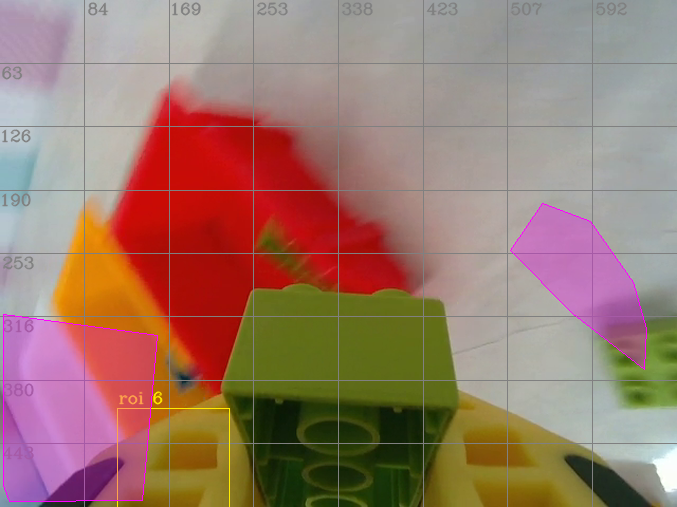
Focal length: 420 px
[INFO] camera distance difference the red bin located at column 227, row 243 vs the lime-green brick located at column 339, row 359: 0.26 meters.
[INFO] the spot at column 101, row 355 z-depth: 0.34 meters.
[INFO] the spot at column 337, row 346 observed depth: 0.06 meters.
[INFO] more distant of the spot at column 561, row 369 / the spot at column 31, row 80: The spot at column 31, row 80.
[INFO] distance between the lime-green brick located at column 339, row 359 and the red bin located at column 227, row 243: 0.27 meters.
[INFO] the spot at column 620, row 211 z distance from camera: 0.18 meters.
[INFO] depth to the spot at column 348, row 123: 0.25 meters.
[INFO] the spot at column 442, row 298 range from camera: 0.23 meters.
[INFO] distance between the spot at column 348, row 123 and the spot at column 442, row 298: 0.12 meters.
